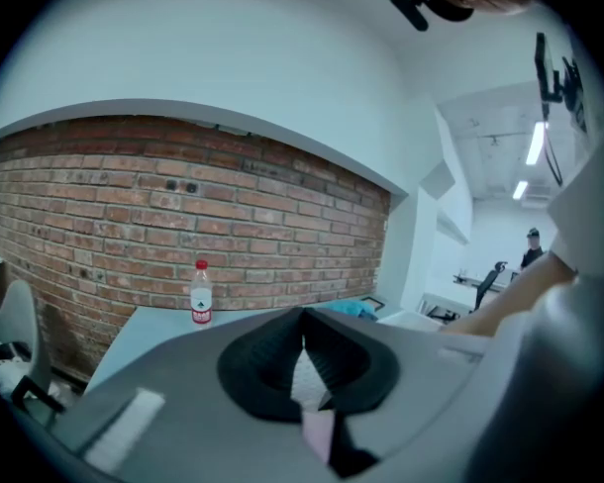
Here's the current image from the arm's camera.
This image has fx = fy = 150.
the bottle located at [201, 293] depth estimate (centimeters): 36.6
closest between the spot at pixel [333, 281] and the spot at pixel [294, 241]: spot at pixel [294, 241]
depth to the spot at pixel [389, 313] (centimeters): 66.4
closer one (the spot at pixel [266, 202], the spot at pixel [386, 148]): spot at pixel [266, 202]
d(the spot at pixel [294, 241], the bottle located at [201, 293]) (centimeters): 38.9
